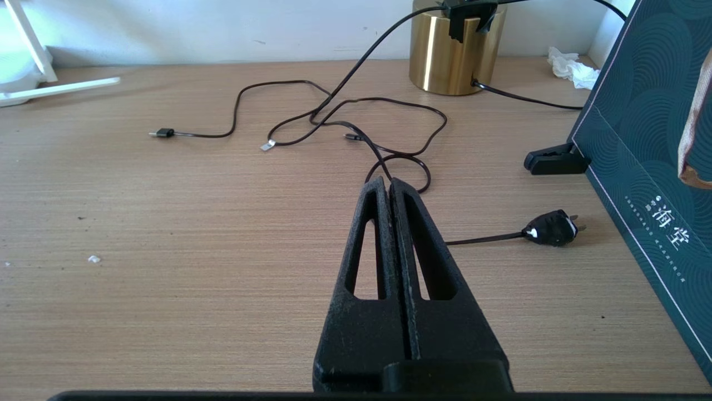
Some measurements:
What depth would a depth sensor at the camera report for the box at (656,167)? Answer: 307 millimeters
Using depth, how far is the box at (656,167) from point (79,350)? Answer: 504 millimeters
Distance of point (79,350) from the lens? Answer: 283 millimeters
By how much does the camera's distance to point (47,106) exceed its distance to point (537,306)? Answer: 226 millimeters
